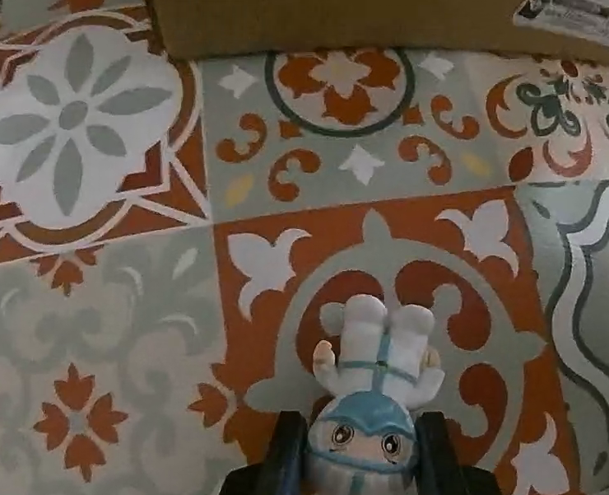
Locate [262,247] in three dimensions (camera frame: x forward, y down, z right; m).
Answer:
(0.144, 0.000, -0.012)

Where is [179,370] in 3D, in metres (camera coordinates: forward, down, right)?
(0.132, 0.032, -0.034)

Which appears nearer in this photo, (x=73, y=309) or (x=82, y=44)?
(x=73, y=309)

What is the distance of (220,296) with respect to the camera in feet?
0.455

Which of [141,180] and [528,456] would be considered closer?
[528,456]

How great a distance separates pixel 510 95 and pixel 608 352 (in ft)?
0.314

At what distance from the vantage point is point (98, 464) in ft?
0.400

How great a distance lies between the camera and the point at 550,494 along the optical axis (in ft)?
0.396

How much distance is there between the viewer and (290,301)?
0.454ft

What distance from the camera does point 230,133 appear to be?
0.157 metres

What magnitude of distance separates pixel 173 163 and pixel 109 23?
2.93 inches

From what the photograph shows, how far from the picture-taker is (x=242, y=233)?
0.145m

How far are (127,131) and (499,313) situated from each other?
0.130 m

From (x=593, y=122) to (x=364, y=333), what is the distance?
0.412 feet

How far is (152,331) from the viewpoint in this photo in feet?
0.443

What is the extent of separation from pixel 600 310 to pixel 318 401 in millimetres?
93

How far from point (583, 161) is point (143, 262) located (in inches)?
5.87

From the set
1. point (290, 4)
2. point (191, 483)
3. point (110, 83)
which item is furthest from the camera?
point (110, 83)

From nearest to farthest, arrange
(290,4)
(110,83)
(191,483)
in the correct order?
(191,483) → (290,4) → (110,83)

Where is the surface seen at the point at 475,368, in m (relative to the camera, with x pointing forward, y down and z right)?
(0.133, 0.034, 0.048)

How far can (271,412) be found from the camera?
0.128m

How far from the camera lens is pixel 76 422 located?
12.6 centimetres
